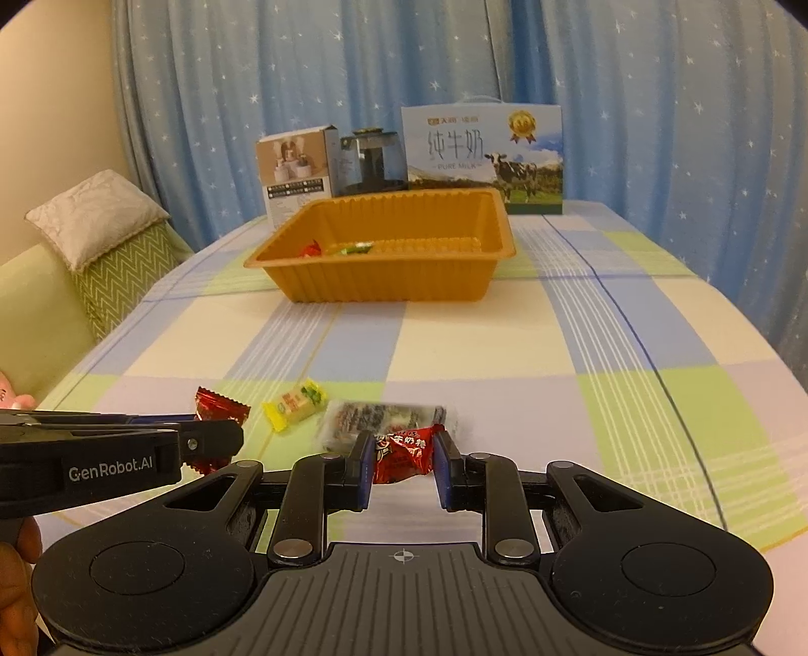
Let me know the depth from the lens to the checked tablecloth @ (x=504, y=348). 31.0 centimetres
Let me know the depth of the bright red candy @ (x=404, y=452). 13.5 centimetres
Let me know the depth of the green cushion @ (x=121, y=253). 97.6 centimetres
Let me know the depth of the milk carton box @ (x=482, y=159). 58.0 centimetres
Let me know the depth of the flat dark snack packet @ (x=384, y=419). 22.6 centimetres
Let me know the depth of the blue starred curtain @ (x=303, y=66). 80.4 centimetres
